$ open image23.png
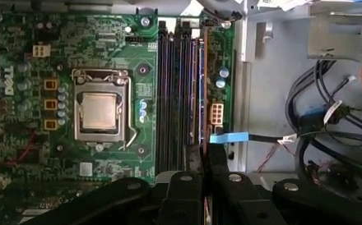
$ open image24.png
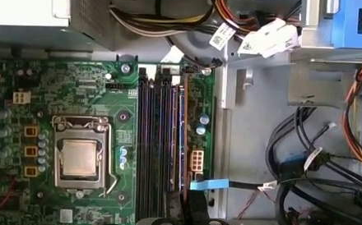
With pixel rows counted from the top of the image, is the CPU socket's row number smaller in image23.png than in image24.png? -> yes
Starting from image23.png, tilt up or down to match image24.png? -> up
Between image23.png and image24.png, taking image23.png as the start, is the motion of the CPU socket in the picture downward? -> yes
